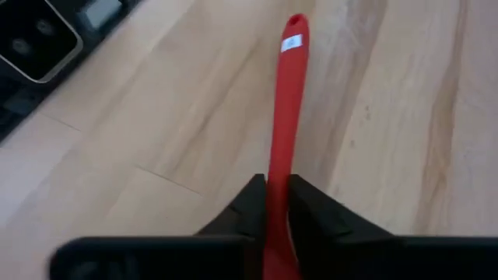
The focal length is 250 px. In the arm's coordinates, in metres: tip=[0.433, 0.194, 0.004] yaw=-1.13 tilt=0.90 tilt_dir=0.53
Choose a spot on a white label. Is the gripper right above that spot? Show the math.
White label: pixel (292, 42)
Spot straight below the gripper: (274, 185)
Gap right in the picture ≈ 0.012 m
Gap up in the picture ≈ 0.061 m
Picture right, in the arm's axes = (cos(yaw), sin(yaw)) = (cos(-1.13), sin(-1.13)) = (0.427, -0.904)
Picture up, in the arm's axes = (-sin(yaw), cos(yaw)) = (0.904, 0.427)
Move = gap right × picture right + gap up × picture up = 0.012 × (0.427, -0.904) + 0.061 × (0.904, 0.427) = (0.060, 0.015) m
Goal = tip + move = (0.433, 0.194) + (0.060, 0.015) = (0.493, 0.209) m
Length of the move = √(0.060² + 0.015²) = 0.062 m
Lined up (within 0.02 m)? 0.062 ≥ 0.02, so no
